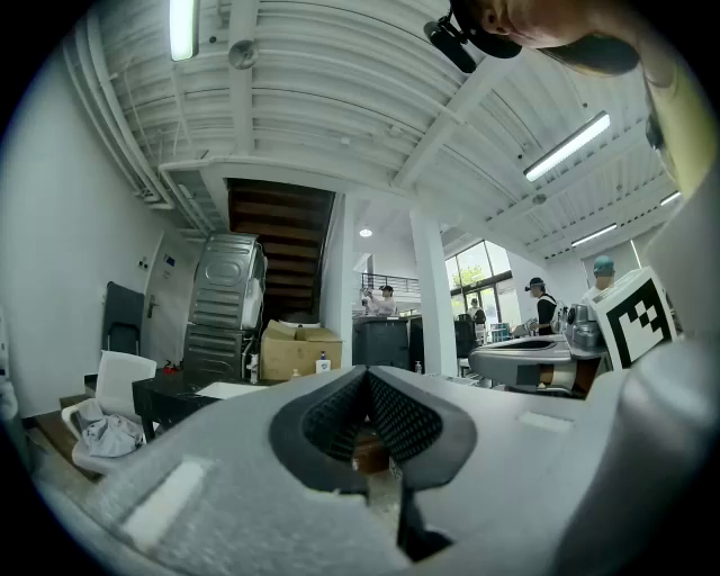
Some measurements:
the depth at the spot at (x=246, y=370)?
about 1.09 metres

the depth at the spot at (x=304, y=224)?
about 2.14 metres

the depth at the spot at (x=263, y=151)?
about 1.30 metres

